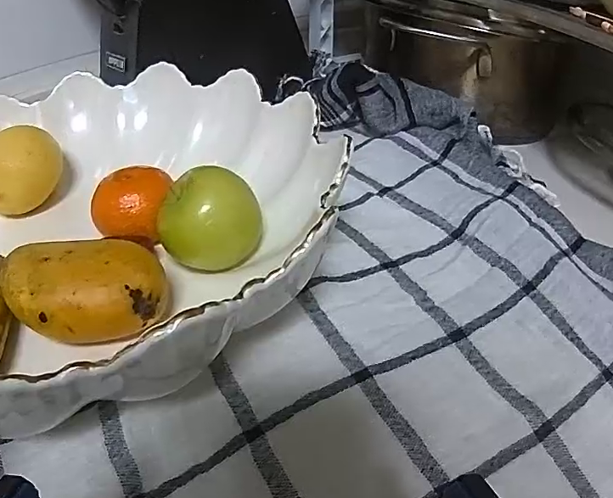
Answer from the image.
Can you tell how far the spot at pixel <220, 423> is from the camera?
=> about 0.190 m
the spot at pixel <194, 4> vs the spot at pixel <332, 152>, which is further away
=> the spot at pixel <194, 4>
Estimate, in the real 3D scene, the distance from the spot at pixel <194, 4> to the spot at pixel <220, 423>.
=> about 0.288 m
